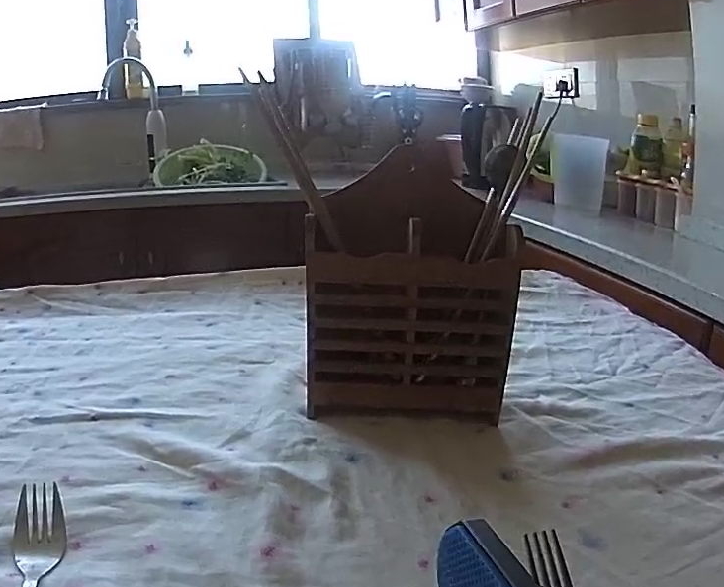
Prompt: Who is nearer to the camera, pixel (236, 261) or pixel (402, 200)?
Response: Pixel (402, 200), I think.

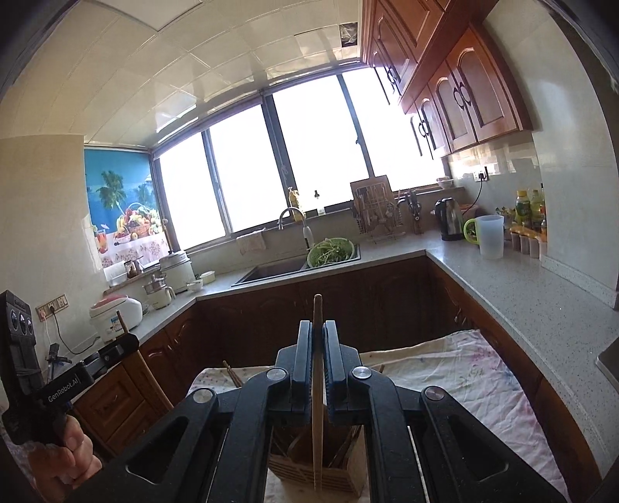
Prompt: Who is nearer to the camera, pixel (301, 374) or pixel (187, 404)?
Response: Pixel (187, 404), I think.

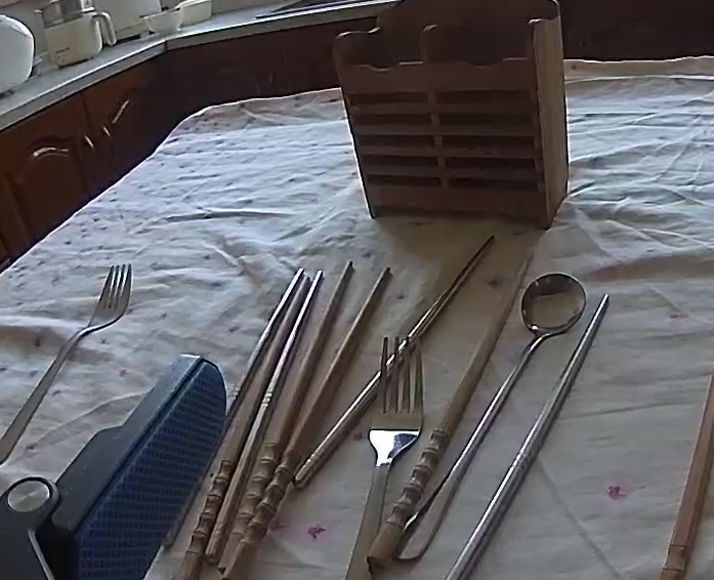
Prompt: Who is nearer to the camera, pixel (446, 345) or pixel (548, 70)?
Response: Pixel (446, 345), I think.

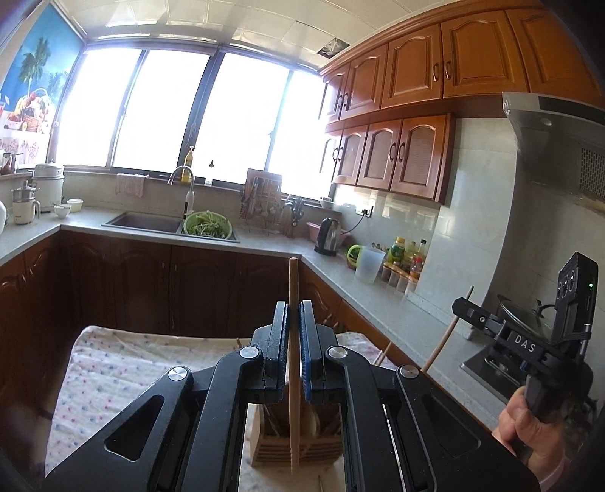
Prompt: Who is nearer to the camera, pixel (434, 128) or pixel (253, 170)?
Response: Pixel (434, 128), I think.

